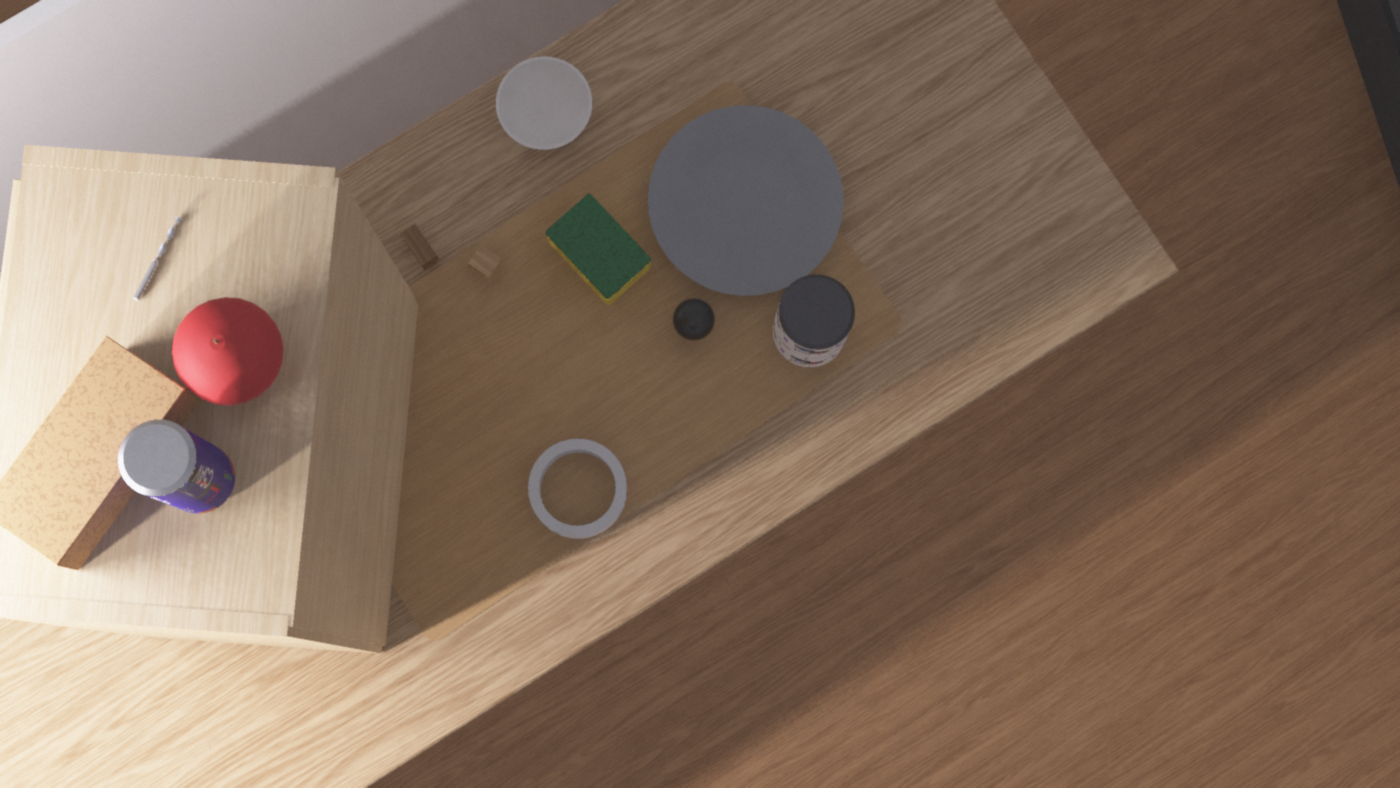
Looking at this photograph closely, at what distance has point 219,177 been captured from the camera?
1.530 m

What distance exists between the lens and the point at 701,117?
2.038 metres

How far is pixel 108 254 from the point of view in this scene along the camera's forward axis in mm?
1520

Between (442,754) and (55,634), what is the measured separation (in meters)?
0.844

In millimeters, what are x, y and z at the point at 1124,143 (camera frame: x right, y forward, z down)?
(611, 2868, -361)

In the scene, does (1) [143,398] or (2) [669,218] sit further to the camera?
(2) [669,218]

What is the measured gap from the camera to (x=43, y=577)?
148.1 centimetres

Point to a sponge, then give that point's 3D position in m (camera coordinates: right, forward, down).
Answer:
(598, 249), at (-0.102, 1.995, -0.145)

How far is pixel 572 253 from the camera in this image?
199.4 centimetres

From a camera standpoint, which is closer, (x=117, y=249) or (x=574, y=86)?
(x=117, y=249)

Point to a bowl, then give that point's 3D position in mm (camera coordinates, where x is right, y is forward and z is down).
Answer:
[544, 103], at (-160, 2055, -300)

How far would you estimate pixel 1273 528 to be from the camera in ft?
9.140

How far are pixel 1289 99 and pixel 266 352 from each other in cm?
189.1

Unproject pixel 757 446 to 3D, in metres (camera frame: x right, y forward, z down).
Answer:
(0.058, 2.007, 0.053)

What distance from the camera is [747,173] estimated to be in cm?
204.4

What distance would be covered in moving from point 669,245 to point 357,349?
44.4cm

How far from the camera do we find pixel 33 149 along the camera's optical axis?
1531mm

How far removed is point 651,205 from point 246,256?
59.0 centimetres

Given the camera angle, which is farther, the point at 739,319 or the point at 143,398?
the point at 739,319
